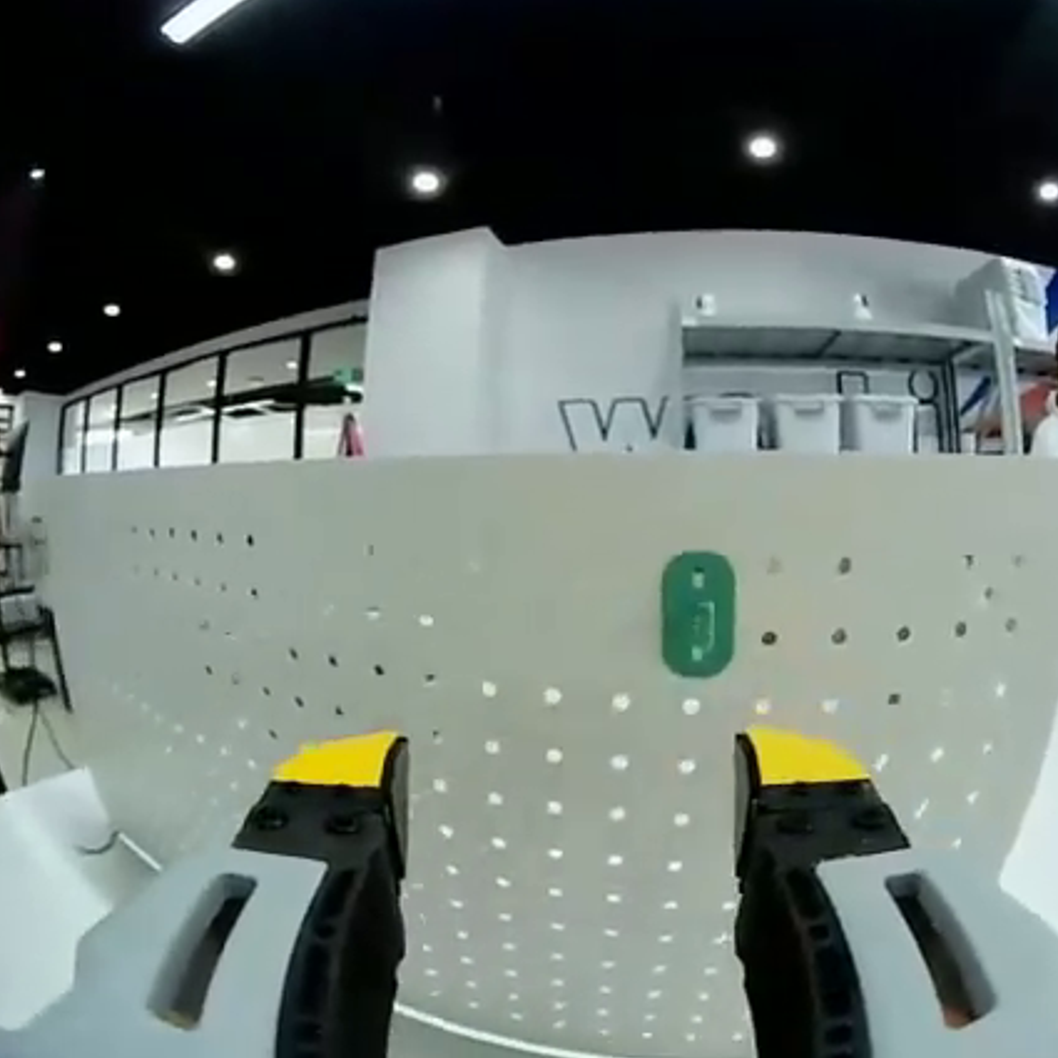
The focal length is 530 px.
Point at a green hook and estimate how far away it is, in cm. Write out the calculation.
Position in the image: (700, 613)
Opposite edges: (658, 614), (738, 614)
Span in the image = 738 - 658 = 80 px
Real span ~ 2.8 cm
Depth = focal length * real span / span in the image = 530 * 2.8 / 80 = 18.6 cm
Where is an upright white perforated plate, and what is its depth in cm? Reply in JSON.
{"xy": [511, 700], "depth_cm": 19.1}
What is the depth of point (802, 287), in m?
2.44
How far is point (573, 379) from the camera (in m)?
2.67
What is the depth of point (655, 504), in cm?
17.9
